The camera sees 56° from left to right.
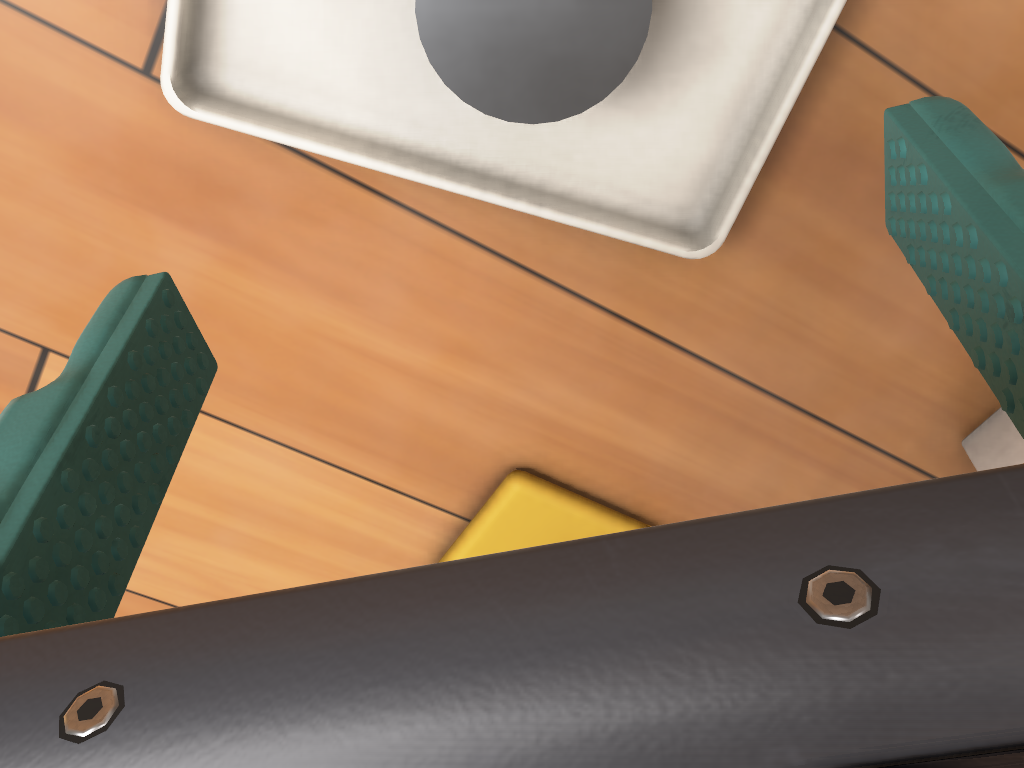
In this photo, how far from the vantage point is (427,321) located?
35.4cm

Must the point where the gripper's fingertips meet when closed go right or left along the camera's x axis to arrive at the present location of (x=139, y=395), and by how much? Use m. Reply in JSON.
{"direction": "left", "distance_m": 0.055}

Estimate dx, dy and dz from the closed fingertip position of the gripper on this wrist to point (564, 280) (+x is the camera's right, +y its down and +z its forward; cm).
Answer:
(1.7, -1.6, 19.2)

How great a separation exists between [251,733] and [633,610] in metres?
0.026

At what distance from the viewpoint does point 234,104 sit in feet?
0.962

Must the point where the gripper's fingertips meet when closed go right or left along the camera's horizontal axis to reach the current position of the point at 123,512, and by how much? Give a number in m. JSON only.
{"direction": "left", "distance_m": 0.053}

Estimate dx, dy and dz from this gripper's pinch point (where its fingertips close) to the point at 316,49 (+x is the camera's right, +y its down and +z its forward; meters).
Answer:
(-0.060, -0.079, 0.138)

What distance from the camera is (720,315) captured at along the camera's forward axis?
35.3cm

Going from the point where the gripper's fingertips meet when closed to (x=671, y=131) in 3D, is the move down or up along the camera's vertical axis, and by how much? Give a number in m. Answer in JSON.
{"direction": "up", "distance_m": 0.059}

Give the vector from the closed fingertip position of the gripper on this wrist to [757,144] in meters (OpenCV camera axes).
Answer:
(0.074, -0.052, 0.143)

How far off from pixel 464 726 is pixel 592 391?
1.045ft

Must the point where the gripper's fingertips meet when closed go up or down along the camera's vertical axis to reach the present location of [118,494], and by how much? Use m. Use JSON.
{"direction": "down", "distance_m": 0.036}

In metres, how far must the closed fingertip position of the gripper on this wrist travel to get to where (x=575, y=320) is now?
0.204

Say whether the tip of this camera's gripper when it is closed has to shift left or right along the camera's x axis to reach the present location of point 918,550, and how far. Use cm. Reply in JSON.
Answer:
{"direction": "right", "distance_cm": 2.4}

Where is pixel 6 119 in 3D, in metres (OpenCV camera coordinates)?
(-0.161, -0.084, 0.306)

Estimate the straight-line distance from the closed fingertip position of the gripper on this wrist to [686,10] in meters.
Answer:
0.166

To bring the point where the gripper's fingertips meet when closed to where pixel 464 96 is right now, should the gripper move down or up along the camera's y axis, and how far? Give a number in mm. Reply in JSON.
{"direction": "up", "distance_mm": 55}

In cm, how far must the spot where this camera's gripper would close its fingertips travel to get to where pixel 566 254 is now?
18.8

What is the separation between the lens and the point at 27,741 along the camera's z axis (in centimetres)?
6.5

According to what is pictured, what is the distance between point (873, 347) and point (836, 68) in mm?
112
